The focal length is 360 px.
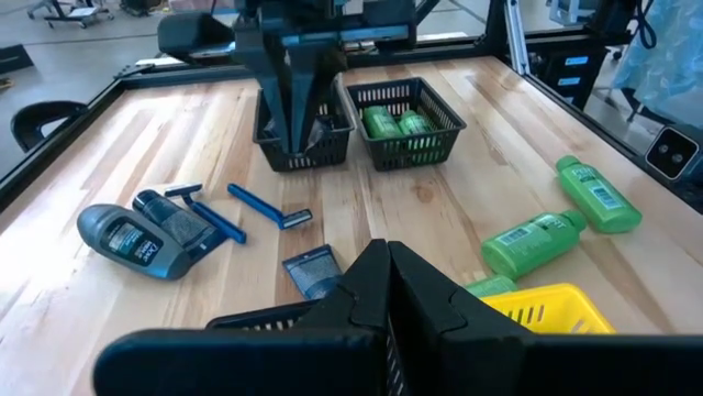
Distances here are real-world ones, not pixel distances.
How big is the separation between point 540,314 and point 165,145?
497 millimetres

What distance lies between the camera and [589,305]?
20.4 cm

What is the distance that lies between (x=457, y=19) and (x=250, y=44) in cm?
424.8

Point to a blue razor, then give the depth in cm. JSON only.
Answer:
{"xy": [269, 210], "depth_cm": 36.5}

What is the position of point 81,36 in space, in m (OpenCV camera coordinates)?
(-3.379, -2.037, 4.378)

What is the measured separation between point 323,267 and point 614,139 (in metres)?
0.406

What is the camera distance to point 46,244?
0.354m

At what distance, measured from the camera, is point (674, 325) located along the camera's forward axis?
9.91 inches

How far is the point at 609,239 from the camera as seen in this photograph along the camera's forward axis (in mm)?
318

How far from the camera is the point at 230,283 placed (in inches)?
12.00

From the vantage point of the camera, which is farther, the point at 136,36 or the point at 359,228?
the point at 136,36

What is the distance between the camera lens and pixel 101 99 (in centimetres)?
60.9

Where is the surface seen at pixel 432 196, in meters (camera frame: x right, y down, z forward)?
(0.084, -0.005, 0.380)

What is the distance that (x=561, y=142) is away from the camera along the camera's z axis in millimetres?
447

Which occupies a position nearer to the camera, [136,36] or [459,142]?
[459,142]

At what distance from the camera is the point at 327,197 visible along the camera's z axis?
38.8 centimetres

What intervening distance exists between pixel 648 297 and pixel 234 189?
390 mm

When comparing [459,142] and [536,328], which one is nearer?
[536,328]
